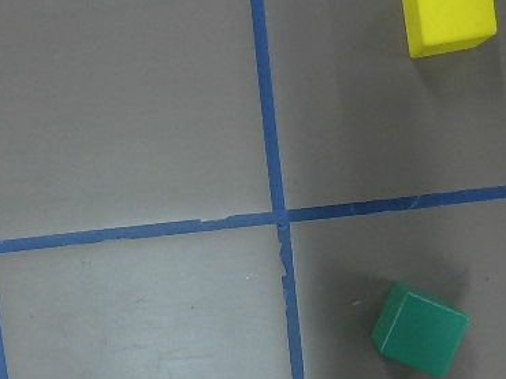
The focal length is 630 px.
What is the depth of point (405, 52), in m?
0.475
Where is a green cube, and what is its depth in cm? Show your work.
Pixel: (417, 331)
Opposite edges: (381, 315), (456, 348)
Apparent size = √((456 − 381)² + (348 − 315)²) = 82 px
Physical size ≈ 5.8 cm
Depth = focal length × physical size / apparent size = 630 × 5.8 / 82 = 44.6 cm
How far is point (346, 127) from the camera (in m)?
0.484
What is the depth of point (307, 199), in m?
0.491
